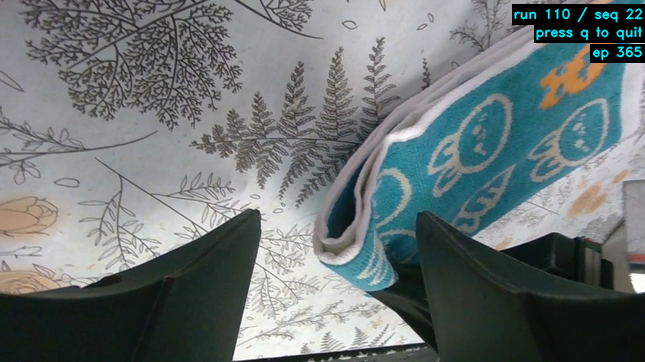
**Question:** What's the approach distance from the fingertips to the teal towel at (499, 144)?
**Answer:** 64 millimetres

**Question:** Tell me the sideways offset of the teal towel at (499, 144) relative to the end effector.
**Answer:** 96 millimetres to the right

